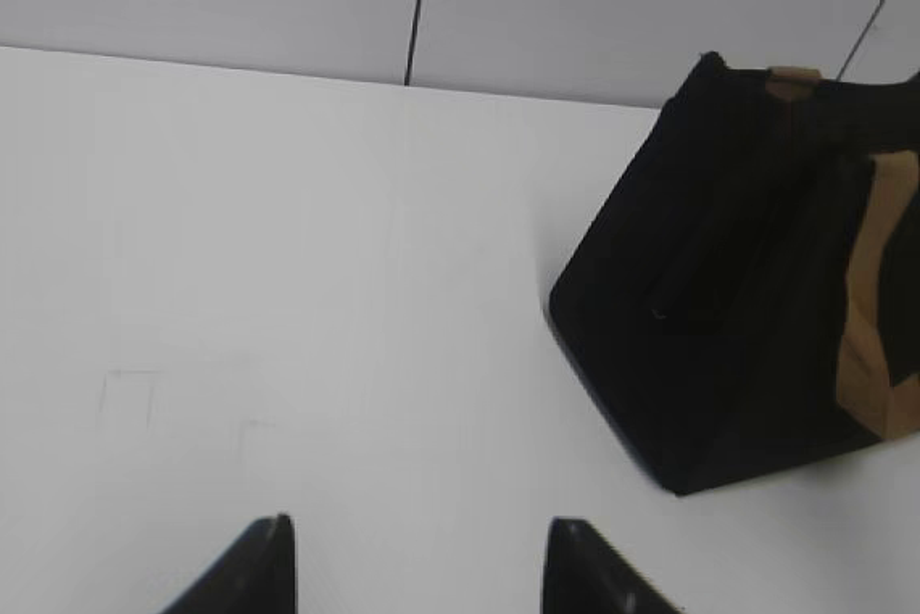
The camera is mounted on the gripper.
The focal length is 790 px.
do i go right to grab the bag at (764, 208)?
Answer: yes
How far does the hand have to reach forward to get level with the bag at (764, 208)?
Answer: 0.229 meters
